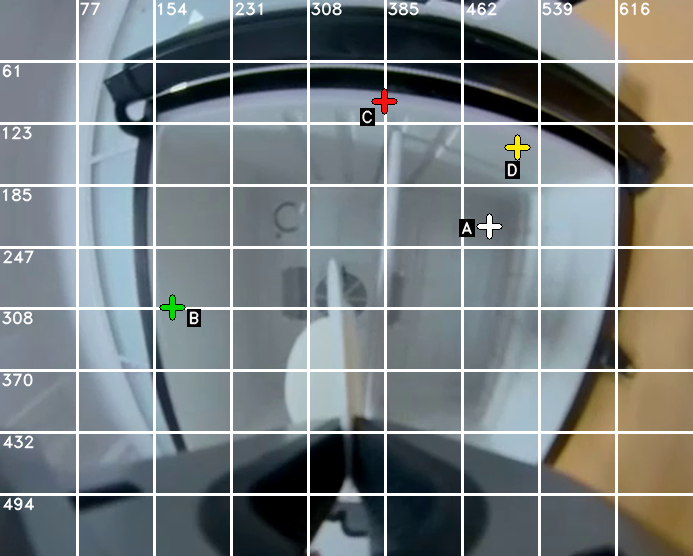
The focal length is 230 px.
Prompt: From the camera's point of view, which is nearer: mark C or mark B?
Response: mark C

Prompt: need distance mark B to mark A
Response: Around 42.1 centimeters, point to point.

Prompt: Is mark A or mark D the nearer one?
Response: Pretty sure it's mark D.

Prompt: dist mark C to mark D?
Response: Around 11.2 centimeters, point to point.

